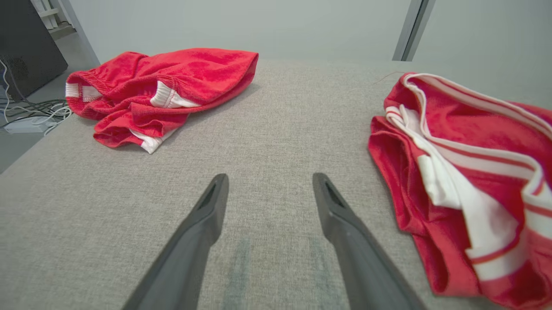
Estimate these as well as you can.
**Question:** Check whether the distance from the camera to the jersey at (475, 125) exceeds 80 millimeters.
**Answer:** yes

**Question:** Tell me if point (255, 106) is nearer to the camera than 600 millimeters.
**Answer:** yes

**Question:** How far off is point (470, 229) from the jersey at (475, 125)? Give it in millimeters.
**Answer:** 91 millimeters

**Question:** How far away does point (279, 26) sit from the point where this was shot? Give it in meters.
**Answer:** 0.592 meters

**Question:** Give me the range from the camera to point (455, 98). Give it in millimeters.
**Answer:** 166 millimeters

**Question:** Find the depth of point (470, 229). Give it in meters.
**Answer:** 0.112 meters

